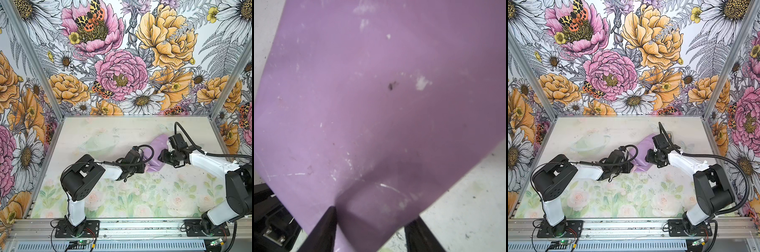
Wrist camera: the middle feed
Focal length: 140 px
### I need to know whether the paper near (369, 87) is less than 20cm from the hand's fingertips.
yes

